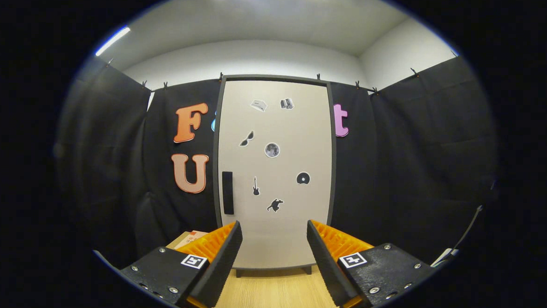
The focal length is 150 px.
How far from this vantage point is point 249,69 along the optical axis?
1019 mm

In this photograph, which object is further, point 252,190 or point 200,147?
point 200,147

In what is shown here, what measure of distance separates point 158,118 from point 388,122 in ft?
5.576

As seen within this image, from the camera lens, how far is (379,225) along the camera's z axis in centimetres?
81.1

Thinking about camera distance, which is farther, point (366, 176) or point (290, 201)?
point (366, 176)

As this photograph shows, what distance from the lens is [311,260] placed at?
371 millimetres

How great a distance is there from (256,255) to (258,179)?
0.900 feet

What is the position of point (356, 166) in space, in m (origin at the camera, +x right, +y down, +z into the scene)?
(0.616, 0.104, 1.018)

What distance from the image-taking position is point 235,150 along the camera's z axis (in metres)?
0.370

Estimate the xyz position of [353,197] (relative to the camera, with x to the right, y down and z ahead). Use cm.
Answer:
(61.4, 37.6, 100.7)

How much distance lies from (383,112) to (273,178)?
1062mm

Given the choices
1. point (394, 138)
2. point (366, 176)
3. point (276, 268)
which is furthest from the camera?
point (366, 176)

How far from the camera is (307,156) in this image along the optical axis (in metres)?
0.389

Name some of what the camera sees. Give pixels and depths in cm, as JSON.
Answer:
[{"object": "black vertical handle", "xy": [228, 192], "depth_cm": 35.5}]

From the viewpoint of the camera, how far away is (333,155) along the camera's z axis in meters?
0.397

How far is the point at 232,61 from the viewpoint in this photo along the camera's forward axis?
1011mm

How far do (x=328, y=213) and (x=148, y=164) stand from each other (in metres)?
1.179

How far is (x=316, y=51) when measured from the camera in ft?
3.671
